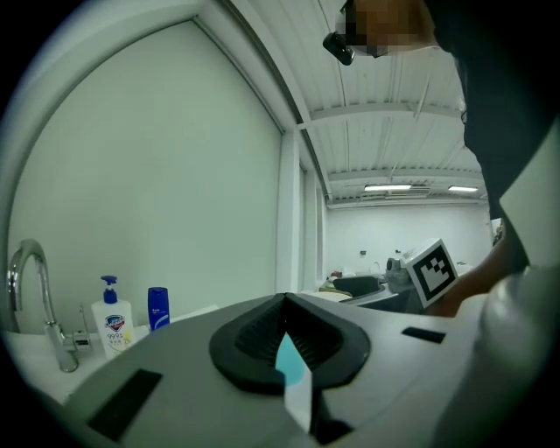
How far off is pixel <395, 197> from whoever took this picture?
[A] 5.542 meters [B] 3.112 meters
B
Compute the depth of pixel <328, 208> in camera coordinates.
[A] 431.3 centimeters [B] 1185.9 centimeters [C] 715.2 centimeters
A
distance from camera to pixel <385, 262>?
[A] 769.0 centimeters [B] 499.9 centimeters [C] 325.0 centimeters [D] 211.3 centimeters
C
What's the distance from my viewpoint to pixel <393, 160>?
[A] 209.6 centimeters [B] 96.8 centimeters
A
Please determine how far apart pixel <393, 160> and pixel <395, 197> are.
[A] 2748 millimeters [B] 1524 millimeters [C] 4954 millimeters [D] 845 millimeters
B
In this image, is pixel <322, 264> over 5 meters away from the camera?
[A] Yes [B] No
B
